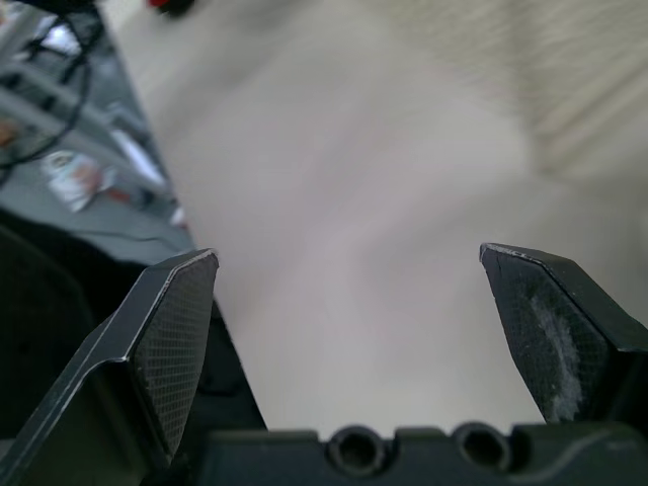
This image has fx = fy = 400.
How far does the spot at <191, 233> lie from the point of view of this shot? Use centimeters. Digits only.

28.7

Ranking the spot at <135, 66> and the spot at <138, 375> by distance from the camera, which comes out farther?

spot at <135, 66>

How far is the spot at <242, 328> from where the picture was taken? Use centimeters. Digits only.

23.0

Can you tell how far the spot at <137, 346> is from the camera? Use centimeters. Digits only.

6.1

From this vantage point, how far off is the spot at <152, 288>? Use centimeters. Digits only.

7.3

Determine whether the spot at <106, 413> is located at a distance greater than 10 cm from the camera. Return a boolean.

false

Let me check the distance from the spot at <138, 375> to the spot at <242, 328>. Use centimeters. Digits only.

17.4

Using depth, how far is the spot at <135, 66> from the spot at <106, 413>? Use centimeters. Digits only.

48.3

